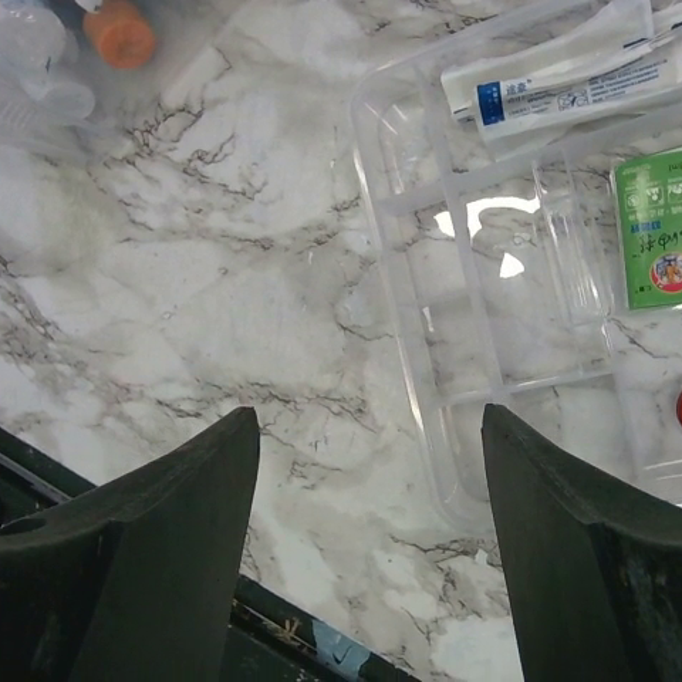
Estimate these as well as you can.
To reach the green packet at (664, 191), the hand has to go right.
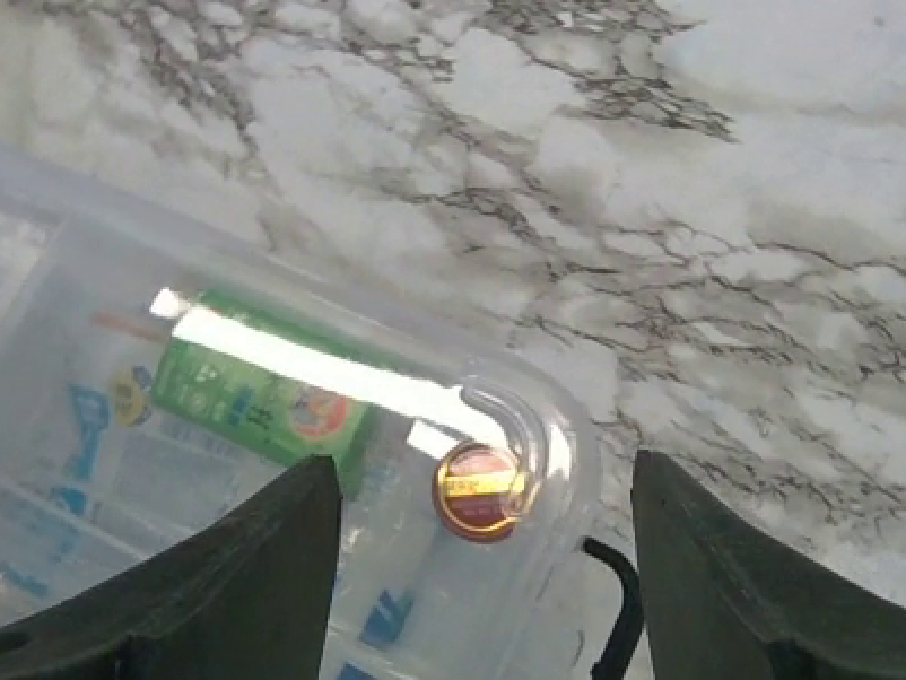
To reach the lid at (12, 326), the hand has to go left.
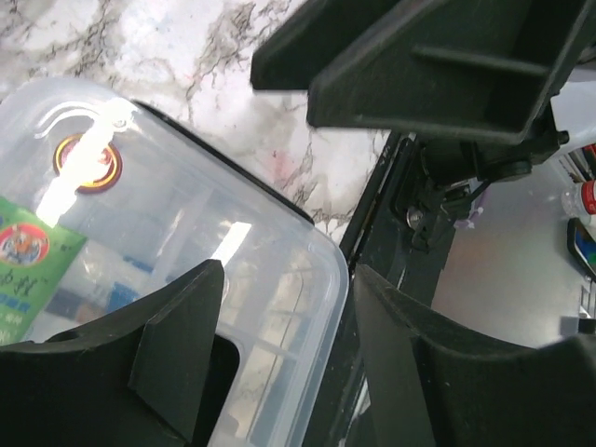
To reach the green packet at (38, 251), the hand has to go left.
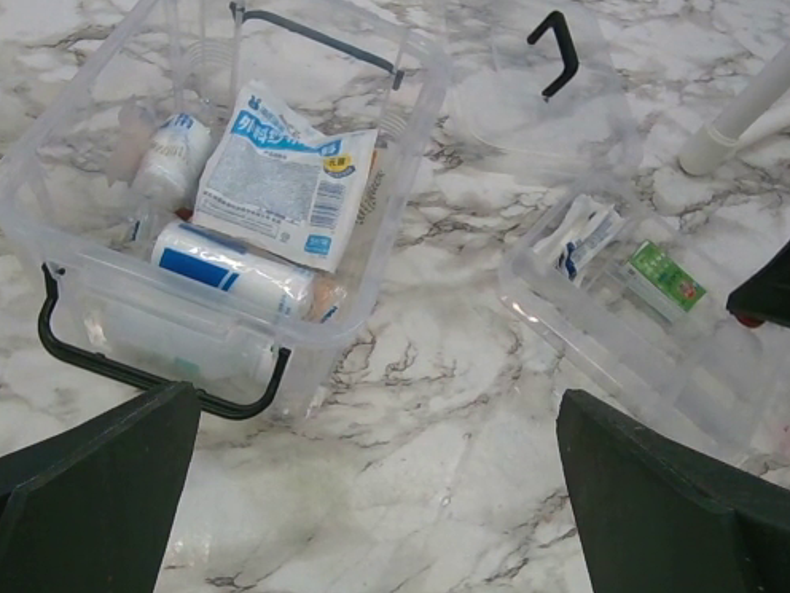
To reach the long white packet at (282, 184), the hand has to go left.
